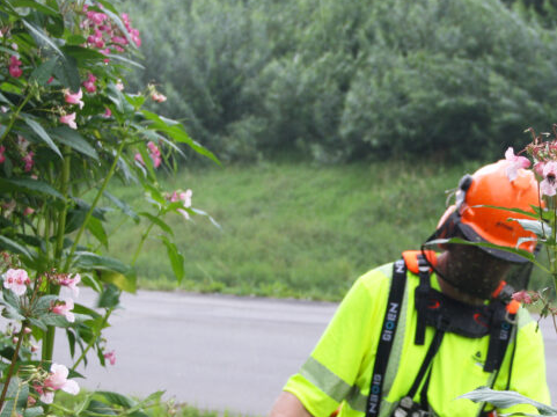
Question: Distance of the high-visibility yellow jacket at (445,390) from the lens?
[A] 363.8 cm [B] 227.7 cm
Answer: A

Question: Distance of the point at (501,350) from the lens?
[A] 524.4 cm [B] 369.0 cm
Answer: B

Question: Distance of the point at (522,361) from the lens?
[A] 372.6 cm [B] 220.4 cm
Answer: A

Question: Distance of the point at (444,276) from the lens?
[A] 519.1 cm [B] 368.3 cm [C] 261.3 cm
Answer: B

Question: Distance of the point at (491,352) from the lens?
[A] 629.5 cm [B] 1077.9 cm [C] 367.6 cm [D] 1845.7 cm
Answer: C

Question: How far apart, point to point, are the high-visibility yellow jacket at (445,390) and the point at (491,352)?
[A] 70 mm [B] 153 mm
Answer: B

